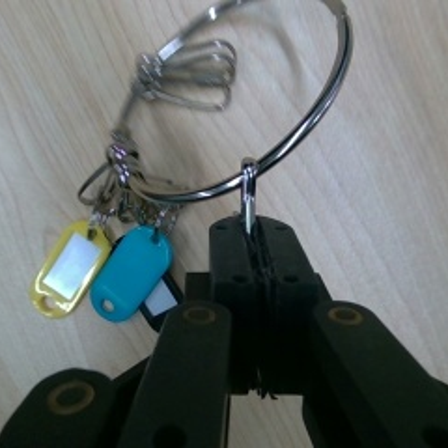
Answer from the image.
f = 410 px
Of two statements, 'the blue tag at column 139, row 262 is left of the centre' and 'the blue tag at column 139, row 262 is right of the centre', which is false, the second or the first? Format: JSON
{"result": "the second"}
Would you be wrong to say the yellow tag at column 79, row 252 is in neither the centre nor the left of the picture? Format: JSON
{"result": "yes"}
